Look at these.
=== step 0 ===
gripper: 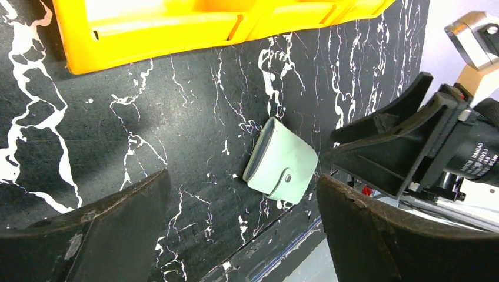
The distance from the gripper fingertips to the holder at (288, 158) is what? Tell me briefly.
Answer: Estimated at 15.7 centimeters.
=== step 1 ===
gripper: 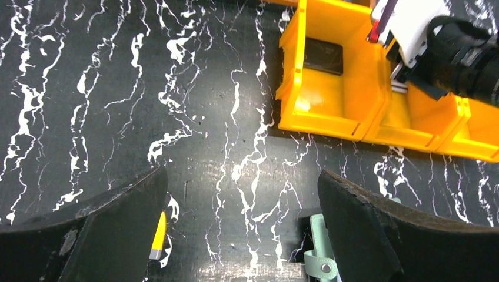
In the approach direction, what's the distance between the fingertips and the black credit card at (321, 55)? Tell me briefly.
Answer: 27.9 centimeters from the fingertips.
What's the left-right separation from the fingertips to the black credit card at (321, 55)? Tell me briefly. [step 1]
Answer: About 12.2 centimeters to the right.
